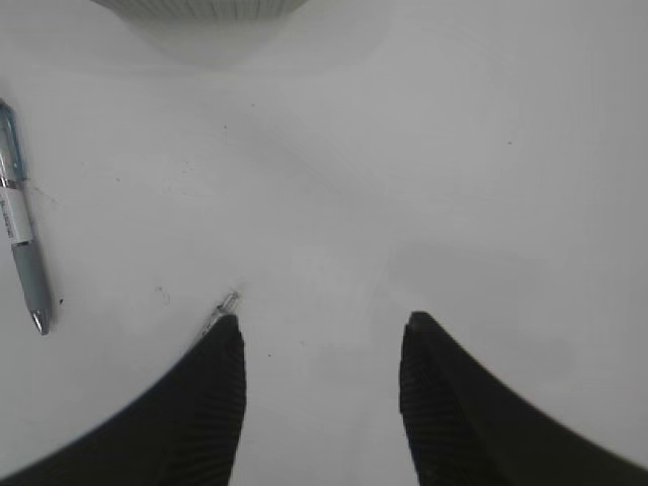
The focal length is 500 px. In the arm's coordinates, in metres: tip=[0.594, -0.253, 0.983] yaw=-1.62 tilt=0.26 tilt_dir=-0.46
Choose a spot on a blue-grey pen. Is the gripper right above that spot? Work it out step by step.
Blue-grey pen: at (27, 258)
Spot straight below the gripper: (282, 206)
Error right in the picture ~ -0.146 m
Error up in the picture ~ -0.025 m
Picture right, in the arm's axes = (cos(yaw), sin(yaw)) = (cos(-1.62), sin(-1.62)) = (-0.049, -0.999)
Picture up, in the arm's axes = (-sin(yaw), cos(yaw)) = (0.999, -0.049)
Move = error right * picture right + error up * picture up = -0.146 * (-0.049, -0.999) + (-0.025) * (0.999, -0.049) = (-0.018, 0.147) m
New position = tip + move = (0.594, -0.253) + (-0.018, 0.147) = (0.576, -0.106) m
Distance to move = sqrt((-0.018)**2 + 0.147**2) = 0.148 m
Lined up (within 0.02 m)? 0.148 >= 0.02, so no
